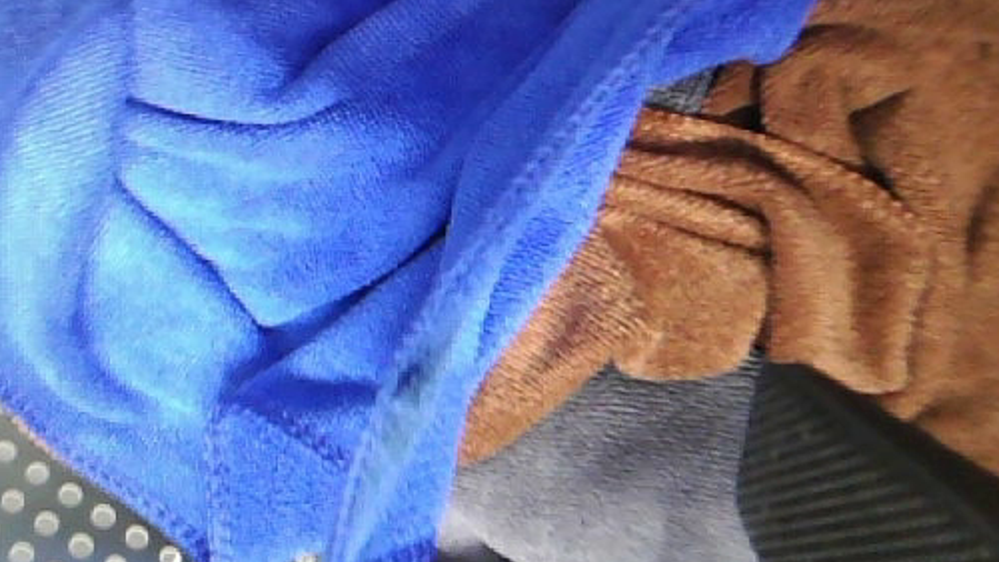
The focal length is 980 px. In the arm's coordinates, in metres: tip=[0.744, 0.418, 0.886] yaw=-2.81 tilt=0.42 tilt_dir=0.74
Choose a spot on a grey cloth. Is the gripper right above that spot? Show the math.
Grey cloth: at (584, 539)
Where the gripper would land: (449, 276)
Gap right in the image ~ 0.026 m
Gap up in the image ~ -0.088 m
Image right, in the arm's axes = (cos(yaw), sin(yaw)) = (cos(-2.81), sin(-2.81)) = (-0.946, -0.326)
Image up, in the arm's axes = (-sin(yaw), cos(yaw)) = (0.326, -0.946)
Move = gap right * image right + gap up * image up = 0.026 * (-0.946, -0.326) + (-0.088) * (0.326, -0.946) = (-0.053, 0.075) m
Target = tip + move = (0.744, 0.418) + (-0.053, 0.075) = (0.691, 0.493) m
Distance to move = sqrt((-0.053)**2 + 0.075**2) = 0.092 m
Lined up (within 0.02 m)? 0.092 >= 0.02, so no
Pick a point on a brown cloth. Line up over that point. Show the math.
Brown cloth: at (806, 241)
Where the gripper would land: (449, 276)
Gap right in the image ~ 0.053 m
Gap up in the image ~ -0.014 m, after correcting for the viewing angle (in raw pixels, the point is above the landing spot)
Image right, in the arm's axes = (cos(yaw), sin(yaw)) = (cos(-2.81), sin(-2.81)) = (-0.946, -0.326)
Image up, in the arm's axes = (-sin(yaw), cos(yaw)) = (0.326, -0.946)
Move = gap right * image right + gap up * image up = 0.053 * (-0.946, -0.326) + (-0.014) * (0.326, -0.946) = (-0.055, -0.004) m
Target = tip + move = (0.744, 0.418) + (-0.055, -0.004) = (0.689, 0.414) m
Distance to move = sqrt((-0.055)**2 + (-0.004)**2) = 0.055 m
Already lined up (within 0.02 m)? 0.055 >= 0.02, so no
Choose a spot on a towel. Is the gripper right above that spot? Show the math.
Towel: at (248, 79)
Where the gripper would land: (449, 276)
Gap right in the image ~ -0.049 m
Gap up in the image ~ 0.012 m
Image right, in the arm's axes = (cos(yaw), sin(yaw)) = (cos(-2.81), sin(-2.81)) = (-0.946, -0.326)
Image up, in the arm's axes = (-sin(yaw), cos(yaw)) = (0.326, -0.946)
Move = gap right * image right + gap up * image up = -0.049 * (-0.946, -0.326) + 0.012 * (0.326, -0.946) = (0.050, 0.005) m
Target = tip + move = (0.744, 0.418) + (0.050, 0.005) = (0.794, 0.423) m
Distance to move = sqrt(0.050**2 + 0.005**2) = 0.050 m
Lined up (within 0.02 m)? 0.050 >= 0.02, so no
